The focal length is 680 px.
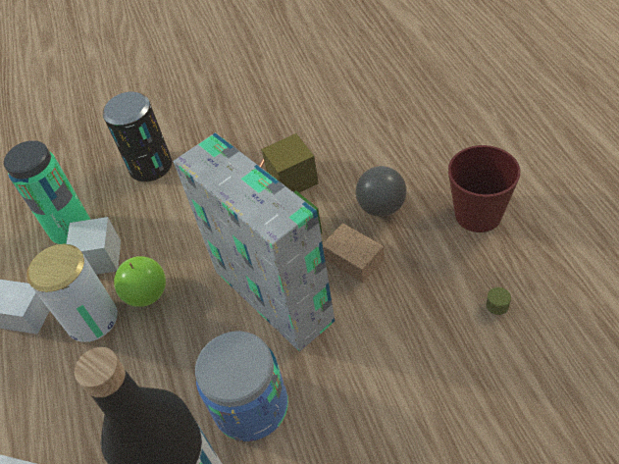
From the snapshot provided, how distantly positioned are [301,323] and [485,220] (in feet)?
0.882

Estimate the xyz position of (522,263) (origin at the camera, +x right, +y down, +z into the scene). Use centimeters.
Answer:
(26.1, 3.8, 83.4)

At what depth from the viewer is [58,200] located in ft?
2.863

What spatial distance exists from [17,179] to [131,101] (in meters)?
0.186

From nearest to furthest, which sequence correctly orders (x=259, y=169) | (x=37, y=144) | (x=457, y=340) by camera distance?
(x=259, y=169), (x=457, y=340), (x=37, y=144)

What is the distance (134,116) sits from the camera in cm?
90.3

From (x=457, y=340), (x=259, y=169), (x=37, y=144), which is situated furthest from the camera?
(x=37, y=144)

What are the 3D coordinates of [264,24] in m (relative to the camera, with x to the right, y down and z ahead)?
(-0.081, -0.372, 1.209)

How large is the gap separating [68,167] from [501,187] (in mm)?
640

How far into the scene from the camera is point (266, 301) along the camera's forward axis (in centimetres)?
77.1

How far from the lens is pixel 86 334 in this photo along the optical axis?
2.675 feet

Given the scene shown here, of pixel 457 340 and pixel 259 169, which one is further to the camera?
pixel 457 340

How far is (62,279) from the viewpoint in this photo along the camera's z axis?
29.32 inches

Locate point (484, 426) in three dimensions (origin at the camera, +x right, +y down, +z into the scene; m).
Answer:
(0.183, 0.204, 0.714)

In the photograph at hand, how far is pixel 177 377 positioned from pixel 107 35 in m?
0.733

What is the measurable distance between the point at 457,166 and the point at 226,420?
1.374 feet

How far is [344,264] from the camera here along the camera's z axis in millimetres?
840

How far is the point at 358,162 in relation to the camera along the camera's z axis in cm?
97.1

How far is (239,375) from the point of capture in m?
0.671

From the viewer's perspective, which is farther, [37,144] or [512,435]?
[37,144]

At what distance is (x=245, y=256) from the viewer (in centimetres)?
72.3

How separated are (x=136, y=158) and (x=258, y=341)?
0.388 m
